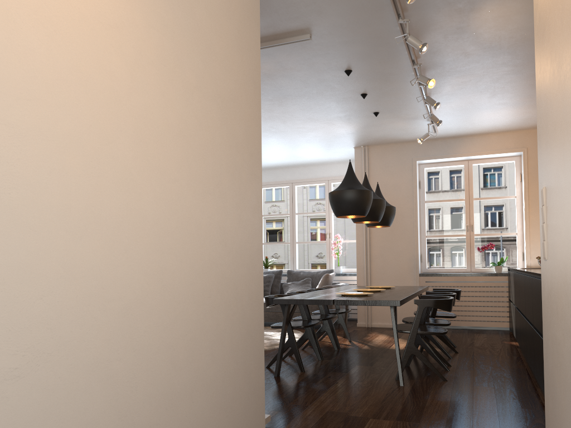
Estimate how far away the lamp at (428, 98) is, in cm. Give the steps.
Edges: (419, 86), (440, 106)
True size ≈ 28.7 cm
Size in pixels = √((440 - 419)² + (106 - 86)²) = 29 px
Focal length ≈ 490 px
Distance = focal length · true size / size in pixels = 490 · 28.7 / 29 = 484.9 cm
